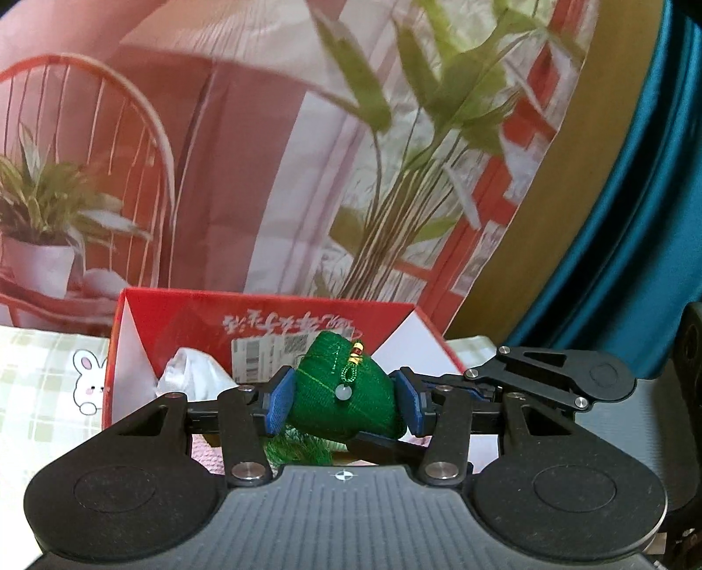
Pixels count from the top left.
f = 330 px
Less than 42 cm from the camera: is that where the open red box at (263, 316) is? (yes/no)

yes

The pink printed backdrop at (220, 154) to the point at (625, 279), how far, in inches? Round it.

About 30 in.

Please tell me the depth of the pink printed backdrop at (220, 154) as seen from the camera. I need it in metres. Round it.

About 0.32 m from the camera.

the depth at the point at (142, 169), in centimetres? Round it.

About 30 cm.

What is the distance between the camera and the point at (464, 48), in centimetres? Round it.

30 cm from the camera.

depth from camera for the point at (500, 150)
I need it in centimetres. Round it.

40 cm.

